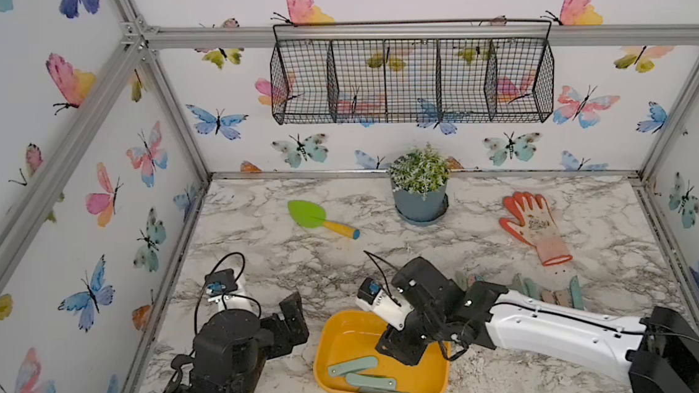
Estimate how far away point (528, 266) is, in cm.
105.9
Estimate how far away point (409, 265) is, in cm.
69.7
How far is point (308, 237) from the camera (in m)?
1.107
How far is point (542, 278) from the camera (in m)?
1.033
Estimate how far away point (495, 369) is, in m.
0.900
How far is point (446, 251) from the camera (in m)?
1.089
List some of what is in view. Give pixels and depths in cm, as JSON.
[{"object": "potted green plant", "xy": [421, 175], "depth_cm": 101.4}, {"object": "green toy garden trowel", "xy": [305, 212], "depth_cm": 115.8}, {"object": "red and pink glove", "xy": [539, 229], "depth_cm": 110.3}]
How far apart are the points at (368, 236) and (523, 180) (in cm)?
44.1
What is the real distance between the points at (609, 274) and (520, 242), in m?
0.205
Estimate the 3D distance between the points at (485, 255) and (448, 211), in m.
0.151
